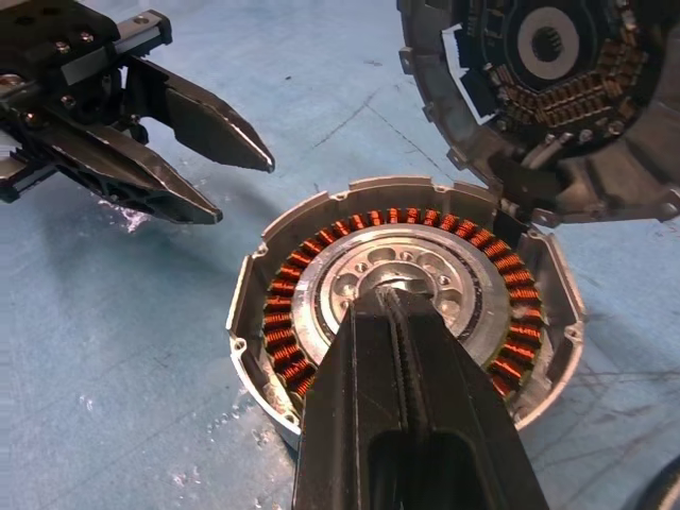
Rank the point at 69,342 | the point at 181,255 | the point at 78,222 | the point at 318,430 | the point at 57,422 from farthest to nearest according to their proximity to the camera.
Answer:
the point at 78,222 → the point at 181,255 → the point at 69,342 → the point at 57,422 → the point at 318,430

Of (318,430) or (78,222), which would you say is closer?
(318,430)

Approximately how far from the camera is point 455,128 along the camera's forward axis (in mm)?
133

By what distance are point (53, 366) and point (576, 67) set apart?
0.183m

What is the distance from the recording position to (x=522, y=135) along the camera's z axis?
116 mm

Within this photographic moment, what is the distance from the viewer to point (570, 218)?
0.373ft

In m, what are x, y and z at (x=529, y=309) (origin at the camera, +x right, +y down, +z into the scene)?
(0.052, 0.014, 0.113)

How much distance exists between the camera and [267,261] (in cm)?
13.4

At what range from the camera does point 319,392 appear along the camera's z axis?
0.067 m

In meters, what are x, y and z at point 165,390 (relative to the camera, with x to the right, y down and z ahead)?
(-0.056, 0.044, 0.138)

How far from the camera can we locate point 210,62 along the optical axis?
31.9 cm

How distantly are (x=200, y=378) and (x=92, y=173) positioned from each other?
8.0 cm

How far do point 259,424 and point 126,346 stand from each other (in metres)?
0.060

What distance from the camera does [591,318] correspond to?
5.44 inches

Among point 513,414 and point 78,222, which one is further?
point 78,222

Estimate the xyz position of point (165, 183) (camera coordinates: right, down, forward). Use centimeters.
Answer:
(-5.8, -2.5, 14.3)

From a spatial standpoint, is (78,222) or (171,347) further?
(78,222)

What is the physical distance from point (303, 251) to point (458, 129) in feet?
0.207

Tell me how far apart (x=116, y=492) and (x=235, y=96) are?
0.235 m

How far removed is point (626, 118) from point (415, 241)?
62mm

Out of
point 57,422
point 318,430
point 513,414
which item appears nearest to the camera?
point 318,430

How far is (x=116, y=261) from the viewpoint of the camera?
18.1cm

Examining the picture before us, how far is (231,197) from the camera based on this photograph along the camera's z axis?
0.204 meters
